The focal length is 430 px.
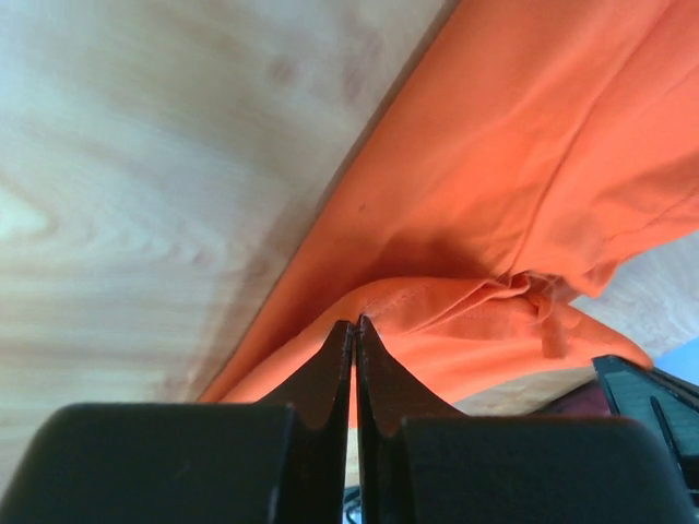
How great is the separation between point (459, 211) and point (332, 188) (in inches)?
2.30

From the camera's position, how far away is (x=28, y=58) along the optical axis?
88 millimetres

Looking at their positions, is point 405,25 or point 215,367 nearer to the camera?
point 405,25

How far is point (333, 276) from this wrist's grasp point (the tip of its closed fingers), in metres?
0.032

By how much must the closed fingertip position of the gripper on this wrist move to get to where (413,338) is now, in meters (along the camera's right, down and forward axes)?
(0.029, 0.016, 0.064)

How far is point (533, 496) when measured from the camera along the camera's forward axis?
0.095ft

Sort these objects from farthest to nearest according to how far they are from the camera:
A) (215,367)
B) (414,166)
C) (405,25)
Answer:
(215,367) → (414,166) → (405,25)

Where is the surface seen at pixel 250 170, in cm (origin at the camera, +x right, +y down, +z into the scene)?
(-3.2, -2.9, 13.0)

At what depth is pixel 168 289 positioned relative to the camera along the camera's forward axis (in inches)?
6.25

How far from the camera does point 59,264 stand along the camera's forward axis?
0.433 ft

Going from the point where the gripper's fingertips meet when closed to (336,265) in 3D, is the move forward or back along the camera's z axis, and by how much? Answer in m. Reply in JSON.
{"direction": "forward", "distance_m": 0.023}

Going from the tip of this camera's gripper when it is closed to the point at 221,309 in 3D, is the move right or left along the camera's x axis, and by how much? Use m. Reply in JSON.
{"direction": "left", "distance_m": 0.056}

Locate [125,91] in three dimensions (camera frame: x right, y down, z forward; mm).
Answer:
(-55, -41, 100)

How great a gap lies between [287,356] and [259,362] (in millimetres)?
31

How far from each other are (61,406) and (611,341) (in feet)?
0.953

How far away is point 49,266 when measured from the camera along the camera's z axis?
0.431ft

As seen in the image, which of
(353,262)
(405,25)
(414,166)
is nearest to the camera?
(405,25)

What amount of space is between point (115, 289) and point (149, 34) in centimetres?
9.1

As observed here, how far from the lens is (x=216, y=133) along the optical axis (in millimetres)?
116

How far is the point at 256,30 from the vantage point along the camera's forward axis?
9.9cm

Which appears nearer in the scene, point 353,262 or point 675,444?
point 353,262

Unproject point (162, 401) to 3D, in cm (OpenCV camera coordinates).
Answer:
(-10.3, 7.2, 22.4)

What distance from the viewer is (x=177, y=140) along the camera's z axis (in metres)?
0.114

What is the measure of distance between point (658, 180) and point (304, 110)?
18.5 centimetres

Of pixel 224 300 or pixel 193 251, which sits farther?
pixel 224 300

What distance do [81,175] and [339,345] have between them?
8.2 centimetres

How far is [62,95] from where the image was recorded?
0.096 m
